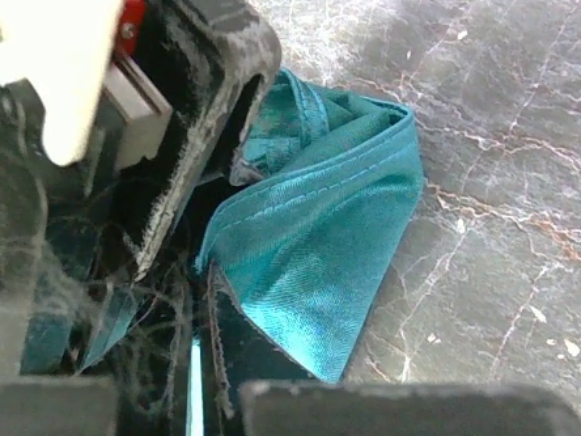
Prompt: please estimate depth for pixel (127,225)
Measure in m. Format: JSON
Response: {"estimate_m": 0.093}

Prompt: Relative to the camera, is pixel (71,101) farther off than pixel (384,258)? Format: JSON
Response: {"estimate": false}

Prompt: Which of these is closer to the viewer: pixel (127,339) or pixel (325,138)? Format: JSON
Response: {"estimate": "pixel (127,339)"}

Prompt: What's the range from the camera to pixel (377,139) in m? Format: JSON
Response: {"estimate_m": 0.150}

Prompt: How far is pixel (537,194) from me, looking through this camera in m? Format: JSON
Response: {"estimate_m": 0.160}

